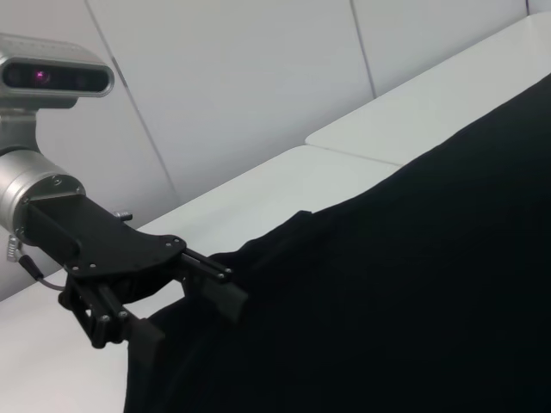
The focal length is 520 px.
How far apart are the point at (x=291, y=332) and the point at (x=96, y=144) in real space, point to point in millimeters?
438 millimeters

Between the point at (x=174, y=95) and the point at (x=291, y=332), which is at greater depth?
the point at (x=174, y=95)

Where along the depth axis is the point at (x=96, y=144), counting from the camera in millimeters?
719 millimeters

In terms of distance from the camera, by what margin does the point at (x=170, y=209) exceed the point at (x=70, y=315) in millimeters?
215 millimeters

